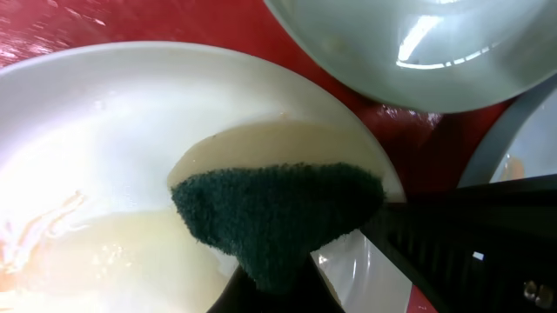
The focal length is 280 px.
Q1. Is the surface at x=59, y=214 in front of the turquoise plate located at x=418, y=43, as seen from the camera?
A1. yes

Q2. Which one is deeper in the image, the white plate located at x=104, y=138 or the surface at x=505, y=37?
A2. surface at x=505, y=37

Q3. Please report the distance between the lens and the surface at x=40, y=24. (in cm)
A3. 8.8

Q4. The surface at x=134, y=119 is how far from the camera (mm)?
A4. 94

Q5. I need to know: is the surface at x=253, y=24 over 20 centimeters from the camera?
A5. no

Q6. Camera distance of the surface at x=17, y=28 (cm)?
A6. 8.7

